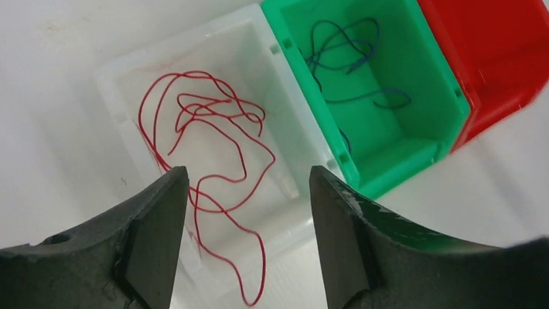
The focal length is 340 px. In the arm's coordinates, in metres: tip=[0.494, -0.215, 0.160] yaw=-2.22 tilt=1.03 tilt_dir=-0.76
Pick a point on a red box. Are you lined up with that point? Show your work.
Red box: at (492, 23)
Where the gripper would land, going straight down: (220, 173)
Gap right in the picture ≈ 0.261 m
Gap up in the picture ≈ 0.141 m
Picture right, in the arm's axes = (cos(yaw), sin(yaw)) = (cos(-2.22), sin(-2.22)) = (-0.605, -0.797)
Picture up, in the arm's axes = (-sin(yaw), cos(yaw)) = (0.797, -0.605)
Move = gap right · picture right + gap up · picture up = 0.261 · (-0.605, -0.797) + 0.141 · (0.797, -0.605) = (-0.046, -0.293) m
Goal = tip + move = (0.494, -0.215) + (-0.046, -0.293) = (0.448, -0.508) m
Distance to move = √((-0.046)² + (-0.293)²) = 0.297 m
Lined up (within 0.02 m)? 0.297 ≥ 0.02, so no
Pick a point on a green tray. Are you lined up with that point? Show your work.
Green tray: at (403, 138)
Where the gripper would land, going straight down: (220, 173)
Gap right in the picture ≈ 0.178 m
Gap up in the picture ≈ 0.032 m
Picture right, in the arm's axes = (cos(yaw), sin(yaw)) = (cos(-2.22), sin(-2.22)) = (-0.605, -0.797)
Picture up, in the arm's axes = (-sin(yaw), cos(yaw)) = (0.797, -0.605)
Move = gap right · picture right + gap up · picture up = 0.178 · (-0.605, -0.797) + 0.032 · (0.797, -0.605) = (-0.082, -0.161) m
Goal = tip + move = (0.494, -0.215) + (-0.082, -0.161) = (0.412, -0.376) m
Distance to move = √((-0.082)² + (-0.161)²) = 0.181 m
Lined up (within 0.02 m)? 0.181 ≥ 0.02, so no
